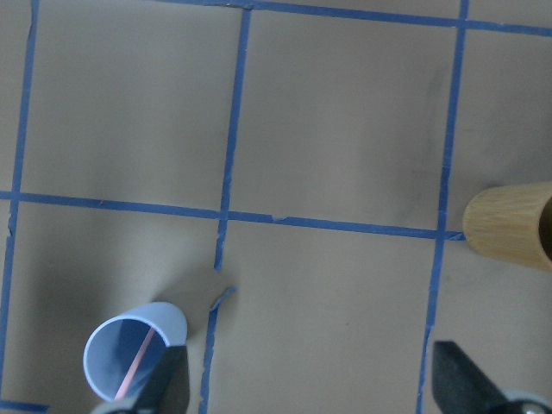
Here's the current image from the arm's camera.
does the tool need to go right to center on the pink chopstick at (129, 377) Answer: no
which way in the cam pic up or down so the jaws face the wooden cup at (506, 224)
Tell me briefly. Answer: Up, in the camera frame.
For alignment with the wooden cup at (506, 224), would you move the gripper left or right? Tell me briefly. Answer: The wooden cup at (506, 224)? right.
